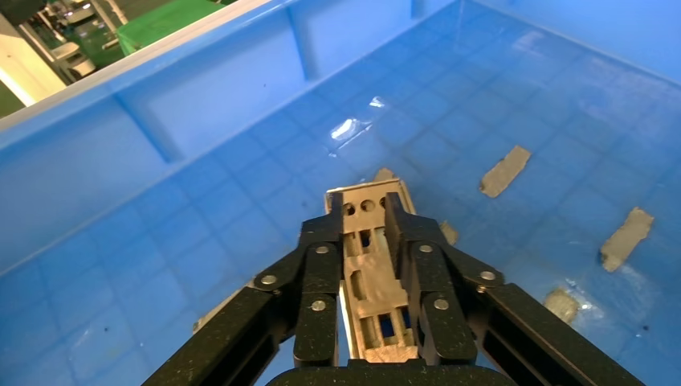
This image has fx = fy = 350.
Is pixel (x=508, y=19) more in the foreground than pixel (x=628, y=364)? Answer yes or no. no
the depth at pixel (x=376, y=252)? 175 mm
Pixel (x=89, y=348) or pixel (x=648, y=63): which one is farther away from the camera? pixel (x=648, y=63)
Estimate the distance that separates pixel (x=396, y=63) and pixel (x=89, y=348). 283 mm
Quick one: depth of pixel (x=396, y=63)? 291 mm
